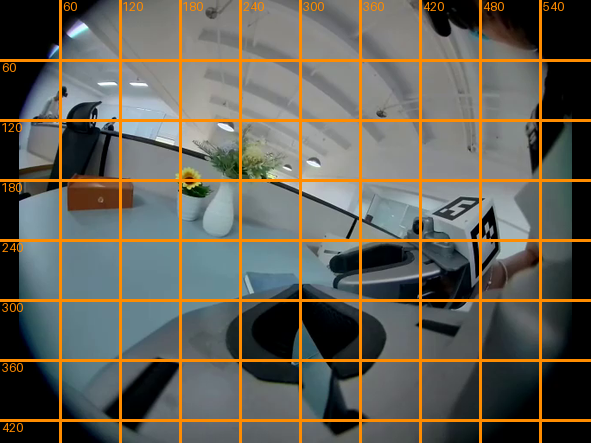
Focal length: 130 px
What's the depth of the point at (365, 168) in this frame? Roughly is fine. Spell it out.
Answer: three hundred eighty-six centimetres
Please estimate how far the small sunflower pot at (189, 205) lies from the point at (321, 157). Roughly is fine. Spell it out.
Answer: five hundred ninety-seven centimetres
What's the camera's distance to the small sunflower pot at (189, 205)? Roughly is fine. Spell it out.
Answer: thirty-eight centimetres
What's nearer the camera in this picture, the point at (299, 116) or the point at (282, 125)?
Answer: the point at (299, 116)
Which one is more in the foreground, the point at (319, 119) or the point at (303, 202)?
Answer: the point at (303, 202)
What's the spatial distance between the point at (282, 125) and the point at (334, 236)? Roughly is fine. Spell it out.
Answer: five hundred fifteen centimetres
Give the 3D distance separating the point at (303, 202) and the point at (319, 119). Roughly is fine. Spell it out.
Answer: four hundred twenty-one centimetres
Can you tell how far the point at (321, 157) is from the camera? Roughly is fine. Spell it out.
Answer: five hundred forty-six centimetres
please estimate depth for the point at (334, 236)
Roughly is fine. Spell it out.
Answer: seventy-nine centimetres
